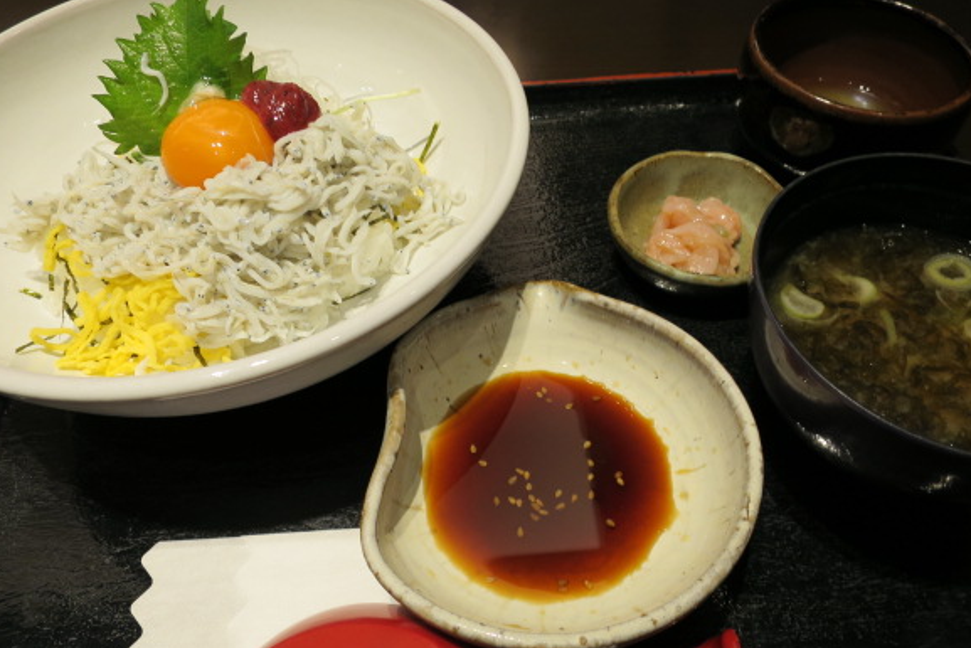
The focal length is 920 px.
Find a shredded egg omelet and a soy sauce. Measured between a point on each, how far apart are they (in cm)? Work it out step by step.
Shredded egg omelet: pixel (116, 322), depth ≈ 31.4 cm
Soy sauce: pixel (547, 485), depth ≈ 31.3 cm
Gap across the image ≈ 15.6 cm
Depth gap = 31.4 - 31.3 = 0.1 cm
Distance = √(gap across the image² + depth gap²) = √(15.6² + 0.1²) = 15.6 cm
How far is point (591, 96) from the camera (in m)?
0.43
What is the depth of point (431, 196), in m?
0.35
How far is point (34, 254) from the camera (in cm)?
34.5
